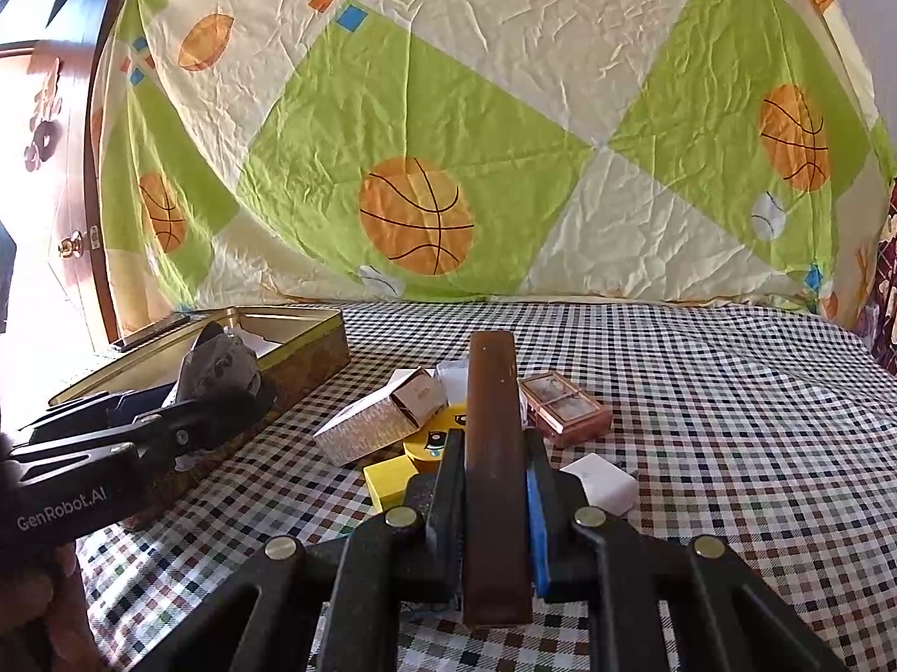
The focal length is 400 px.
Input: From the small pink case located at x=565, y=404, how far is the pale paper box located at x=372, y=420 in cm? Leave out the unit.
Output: 12.8
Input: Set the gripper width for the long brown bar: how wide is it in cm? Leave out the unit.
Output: 1.5
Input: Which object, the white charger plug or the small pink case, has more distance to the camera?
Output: small pink case
